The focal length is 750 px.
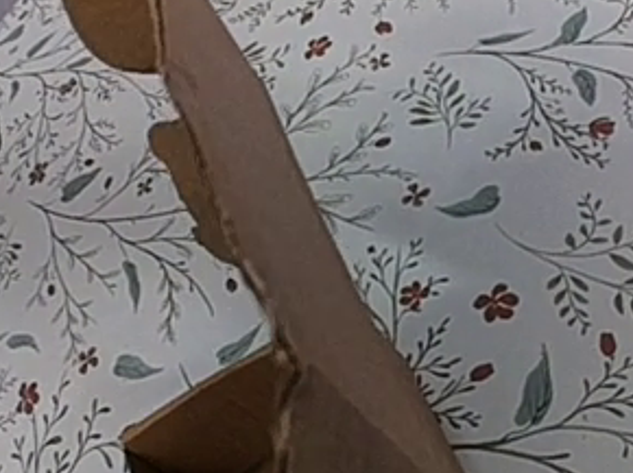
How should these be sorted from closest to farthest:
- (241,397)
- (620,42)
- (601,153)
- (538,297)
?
(241,397) → (538,297) → (601,153) → (620,42)

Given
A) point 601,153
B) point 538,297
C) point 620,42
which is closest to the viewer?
point 538,297

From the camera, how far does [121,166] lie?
1.442 ft

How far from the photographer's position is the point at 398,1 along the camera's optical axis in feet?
1.340

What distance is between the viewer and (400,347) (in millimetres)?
297

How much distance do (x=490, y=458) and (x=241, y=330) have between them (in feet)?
0.433

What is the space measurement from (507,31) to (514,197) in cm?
10.2

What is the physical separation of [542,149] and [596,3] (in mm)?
96

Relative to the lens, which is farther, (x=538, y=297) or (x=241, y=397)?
(x=538, y=297)

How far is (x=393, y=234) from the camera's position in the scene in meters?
0.326

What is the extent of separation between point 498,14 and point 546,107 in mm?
73

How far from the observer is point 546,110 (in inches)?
12.78

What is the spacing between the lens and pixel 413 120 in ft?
1.166

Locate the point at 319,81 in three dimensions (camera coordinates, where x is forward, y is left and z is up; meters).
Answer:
(0.399, 0.000, 0.084)

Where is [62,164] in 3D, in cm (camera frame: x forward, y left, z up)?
(47.3, 16.8, 4.9)

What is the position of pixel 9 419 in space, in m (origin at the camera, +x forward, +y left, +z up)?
(0.381, 0.172, -0.095)

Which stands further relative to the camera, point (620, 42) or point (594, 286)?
point (620, 42)

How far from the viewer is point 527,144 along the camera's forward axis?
1.047ft

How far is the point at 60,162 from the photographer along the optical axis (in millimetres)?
474

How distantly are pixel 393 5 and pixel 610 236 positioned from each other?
0.646ft

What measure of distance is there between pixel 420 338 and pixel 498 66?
14.4 cm

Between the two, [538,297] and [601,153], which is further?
[601,153]

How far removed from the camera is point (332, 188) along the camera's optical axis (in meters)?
0.355
